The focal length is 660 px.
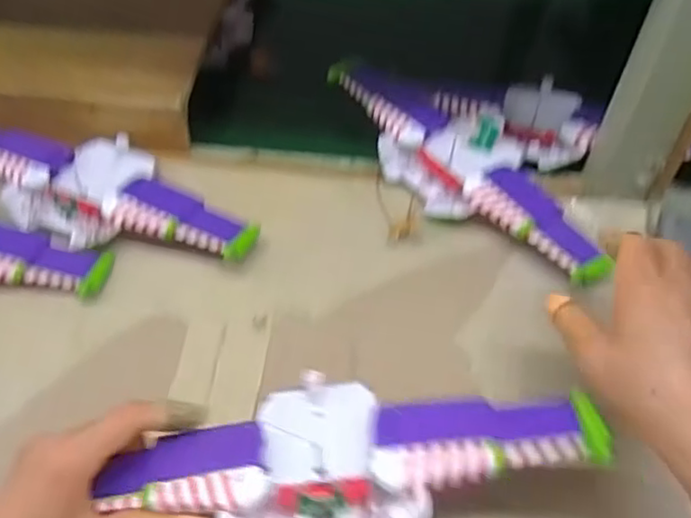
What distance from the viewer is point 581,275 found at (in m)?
0.49

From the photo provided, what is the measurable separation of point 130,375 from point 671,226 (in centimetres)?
41.0

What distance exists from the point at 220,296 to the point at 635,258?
0.28 m

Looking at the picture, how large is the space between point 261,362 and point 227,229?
4.17 inches

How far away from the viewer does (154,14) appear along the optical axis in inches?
25.53

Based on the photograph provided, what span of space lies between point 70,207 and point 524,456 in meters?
0.38

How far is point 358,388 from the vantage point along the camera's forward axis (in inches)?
15.92

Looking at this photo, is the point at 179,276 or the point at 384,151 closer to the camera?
the point at 179,276

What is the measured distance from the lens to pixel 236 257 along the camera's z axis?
49.7 centimetres

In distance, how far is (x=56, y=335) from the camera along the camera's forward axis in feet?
1.52

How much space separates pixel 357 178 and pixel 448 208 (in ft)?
0.28

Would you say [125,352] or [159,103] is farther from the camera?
[159,103]

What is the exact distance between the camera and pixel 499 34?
0.95 m

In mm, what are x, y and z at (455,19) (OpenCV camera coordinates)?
(158, -345, 952)

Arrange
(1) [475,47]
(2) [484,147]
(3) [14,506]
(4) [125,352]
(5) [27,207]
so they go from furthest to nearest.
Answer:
(1) [475,47], (2) [484,147], (5) [27,207], (4) [125,352], (3) [14,506]

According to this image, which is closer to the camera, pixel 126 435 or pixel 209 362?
pixel 126 435

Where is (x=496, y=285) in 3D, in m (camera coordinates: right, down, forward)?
(0.111, 0.019, 0.504)

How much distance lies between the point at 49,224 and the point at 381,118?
0.29 m

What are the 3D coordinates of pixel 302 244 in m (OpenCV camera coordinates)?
(-0.034, -0.012, 0.517)

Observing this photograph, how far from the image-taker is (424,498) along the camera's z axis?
0.34 m

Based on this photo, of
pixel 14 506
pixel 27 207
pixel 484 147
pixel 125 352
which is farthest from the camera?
pixel 484 147

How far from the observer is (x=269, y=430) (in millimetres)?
381

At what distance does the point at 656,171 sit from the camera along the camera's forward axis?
531mm
